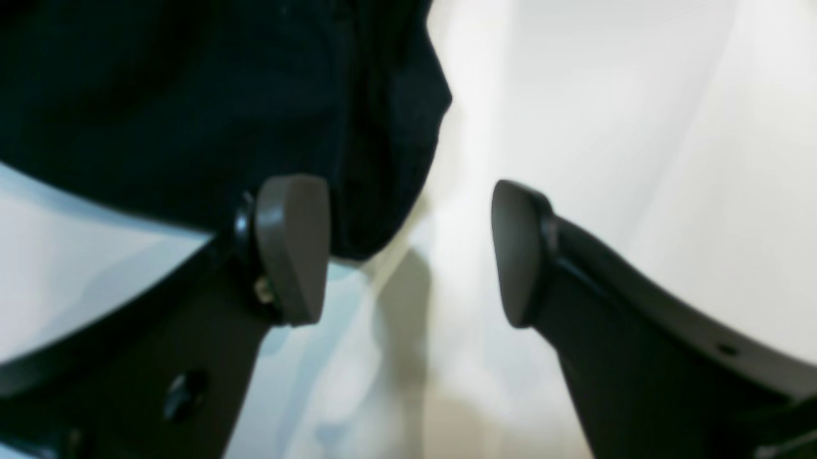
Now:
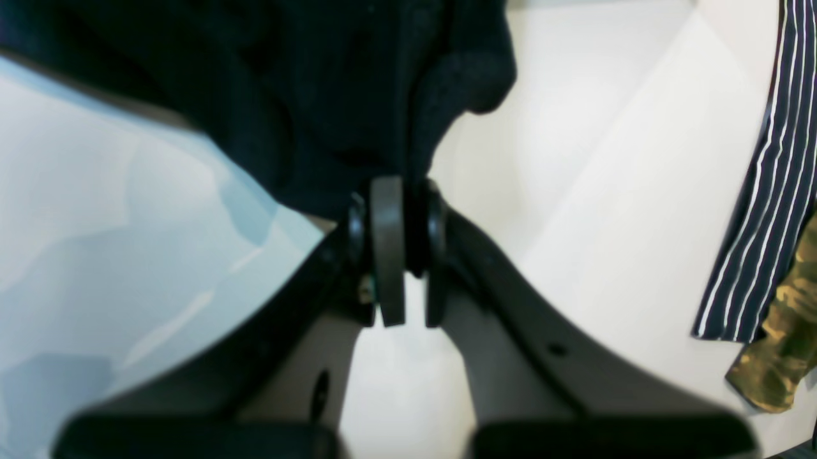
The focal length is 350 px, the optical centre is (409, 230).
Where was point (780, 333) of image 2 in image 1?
out of view
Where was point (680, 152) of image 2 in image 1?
[792, 95]
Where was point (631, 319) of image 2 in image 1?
[768, 309]
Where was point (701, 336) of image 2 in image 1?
out of view
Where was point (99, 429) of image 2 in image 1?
on the gripper
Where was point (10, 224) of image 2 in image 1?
[60, 292]
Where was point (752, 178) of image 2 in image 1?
out of view
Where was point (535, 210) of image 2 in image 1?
[625, 192]
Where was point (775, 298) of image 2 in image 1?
out of view
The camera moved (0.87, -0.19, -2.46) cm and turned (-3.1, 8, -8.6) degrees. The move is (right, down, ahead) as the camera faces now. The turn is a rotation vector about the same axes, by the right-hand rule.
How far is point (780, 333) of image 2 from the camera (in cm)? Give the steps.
Match in image 1: out of view, so can't triangulate
Depth ≈ 32.8 cm
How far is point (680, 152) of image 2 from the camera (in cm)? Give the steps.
Match in image 1: (792, 95)
Lens distortion: too large to triangulate
Depth ≈ 24.6 cm
